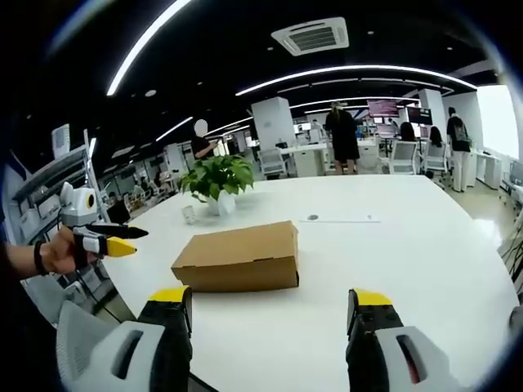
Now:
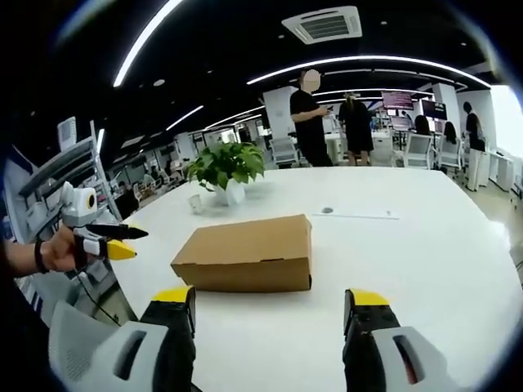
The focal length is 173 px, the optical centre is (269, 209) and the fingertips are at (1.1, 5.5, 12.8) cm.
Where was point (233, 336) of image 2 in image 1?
[228, 332]
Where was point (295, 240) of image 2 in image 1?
[283, 242]
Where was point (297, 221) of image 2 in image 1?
[284, 227]
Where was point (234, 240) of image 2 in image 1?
[229, 244]
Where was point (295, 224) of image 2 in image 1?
[282, 229]
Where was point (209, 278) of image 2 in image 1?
[205, 280]
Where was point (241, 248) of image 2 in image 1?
[235, 251]
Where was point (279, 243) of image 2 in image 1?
[268, 246]
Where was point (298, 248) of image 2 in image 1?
[286, 249]
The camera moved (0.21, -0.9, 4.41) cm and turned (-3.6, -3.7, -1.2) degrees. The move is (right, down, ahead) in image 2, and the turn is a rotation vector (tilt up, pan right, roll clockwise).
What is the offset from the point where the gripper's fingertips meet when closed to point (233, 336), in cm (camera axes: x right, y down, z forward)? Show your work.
In image 1: (228, 332)
Lens distortion: too large to triangulate
Depth by eye ~ 24.4 cm
Right of the camera ~ -6.5 cm
Down from the camera ~ 22.8 cm
Offset = (right, down, depth) - fingertips = (-6.5, 22.8, 24.4) - (1.1, 5.5, 12.8) = (-7.6, 17.3, 11.6) cm
Between the fingers? no
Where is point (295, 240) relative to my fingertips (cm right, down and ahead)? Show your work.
In image 1: (283, 242)
Lens distortion: small
Without the rotation = (283, 242) rotated by (3.6, 3.7, 1.2) degrees = (294, 231)
Shift in y = 231 - 240 = -9 px, too small to triangulate
Depth by eye ~ 32.0 cm
Right of the camera = (x - centre x) * depth / focal length = (295 - 269) * 32.0 / 173 = 4.8 cm
Down from the camera = (y - centre y) * depth / focal length = (240 - 209) * 32.0 / 173 = 5.7 cm
Offset = (right, down, depth) - fingertips = (4.8, 5.7, 32.0) - (1.1, 5.5, 12.8) = (3.7, 0.2, 19.2) cm
Between the fingers? no
